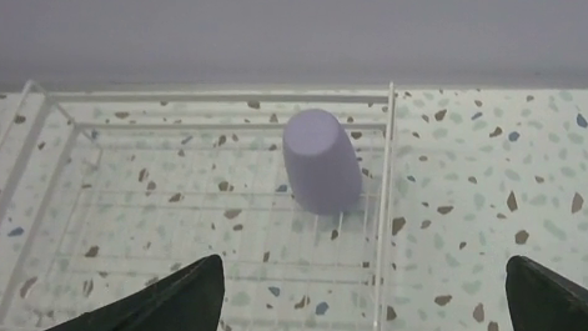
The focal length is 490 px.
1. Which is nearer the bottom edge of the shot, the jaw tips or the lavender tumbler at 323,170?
The jaw tips are closer to the bottom edge than the lavender tumbler at 323,170.
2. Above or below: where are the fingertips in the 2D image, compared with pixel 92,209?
The fingertips appear below pixel 92,209 in the 2D image.
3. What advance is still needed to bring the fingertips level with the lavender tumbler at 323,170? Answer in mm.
238 mm from the fingertips.
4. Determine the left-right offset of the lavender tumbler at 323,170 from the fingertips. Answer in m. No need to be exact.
Maybe 0.04 m to the left.
